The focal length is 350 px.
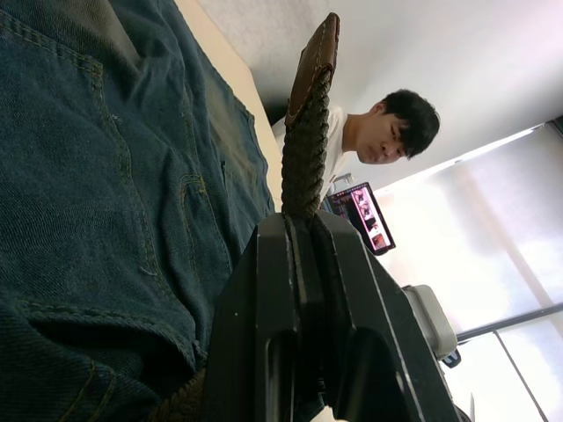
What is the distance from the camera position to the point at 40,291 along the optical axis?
0.133m

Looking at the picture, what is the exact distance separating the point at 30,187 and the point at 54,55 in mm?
94

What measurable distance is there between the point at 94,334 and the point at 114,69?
0.595ft

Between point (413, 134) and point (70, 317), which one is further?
point (413, 134)

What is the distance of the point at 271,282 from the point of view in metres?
0.063

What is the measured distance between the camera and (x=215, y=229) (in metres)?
0.281

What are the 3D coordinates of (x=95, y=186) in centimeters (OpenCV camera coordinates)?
(-9.8, -1.3, 18.3)

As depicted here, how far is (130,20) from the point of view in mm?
279

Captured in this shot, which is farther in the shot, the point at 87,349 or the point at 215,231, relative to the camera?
the point at 215,231

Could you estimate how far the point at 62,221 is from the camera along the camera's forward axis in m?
0.156

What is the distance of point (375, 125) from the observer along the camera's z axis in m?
1.041

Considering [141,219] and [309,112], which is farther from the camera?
[141,219]

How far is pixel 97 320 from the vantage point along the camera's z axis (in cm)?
13.2

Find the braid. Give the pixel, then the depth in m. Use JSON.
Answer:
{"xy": [307, 141], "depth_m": 0.088}

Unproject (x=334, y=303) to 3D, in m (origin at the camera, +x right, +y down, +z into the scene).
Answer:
(0.010, 0.016, 0.061)

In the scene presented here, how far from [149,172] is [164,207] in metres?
0.026

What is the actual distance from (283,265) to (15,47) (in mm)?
194

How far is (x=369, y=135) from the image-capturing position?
41.43 inches
